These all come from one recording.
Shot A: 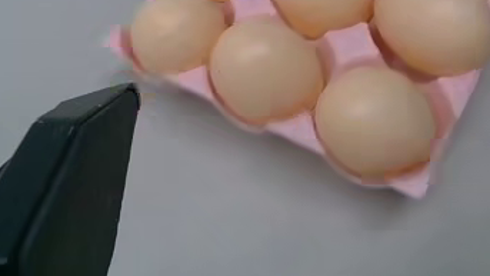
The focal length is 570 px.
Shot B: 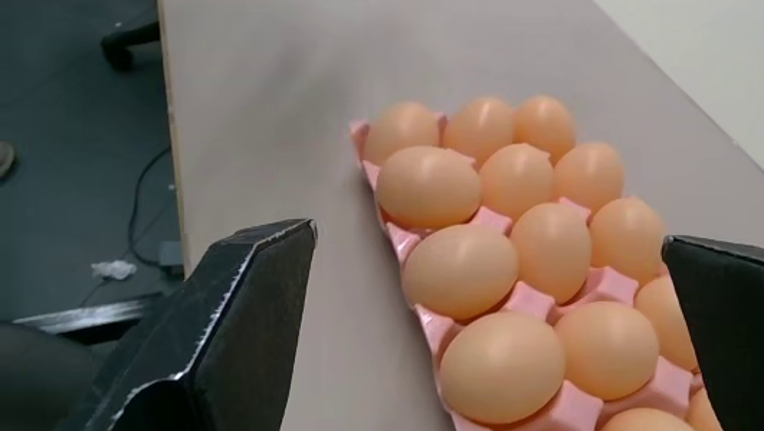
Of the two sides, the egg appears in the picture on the right.
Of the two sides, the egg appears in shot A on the right.
